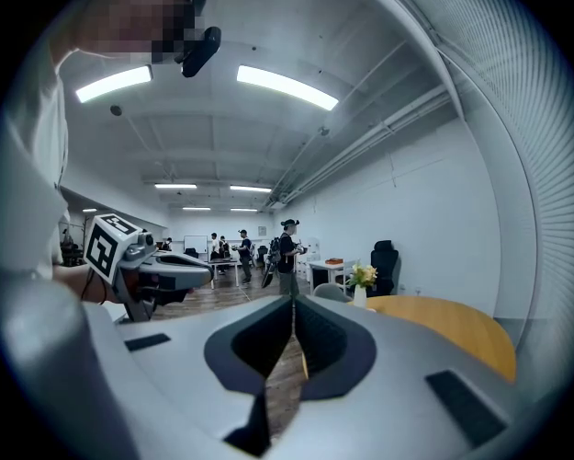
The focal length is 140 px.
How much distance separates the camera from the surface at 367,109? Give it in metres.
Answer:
The depth of the surface at 367,109 is 1.814 m.
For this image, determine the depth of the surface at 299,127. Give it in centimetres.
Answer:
The surface at 299,127 sits 262.9 cm from the camera.
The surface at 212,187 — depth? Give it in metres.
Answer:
From the viewpoint of this photo, the surface at 212,187 is 4.808 m away.
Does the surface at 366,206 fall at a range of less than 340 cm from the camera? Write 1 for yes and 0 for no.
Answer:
1
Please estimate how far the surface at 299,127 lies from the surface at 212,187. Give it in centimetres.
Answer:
Taking depth into account, the surface at 299,127 and the surface at 212,187 are 386.0 cm apart.
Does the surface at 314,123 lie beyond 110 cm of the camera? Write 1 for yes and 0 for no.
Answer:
1
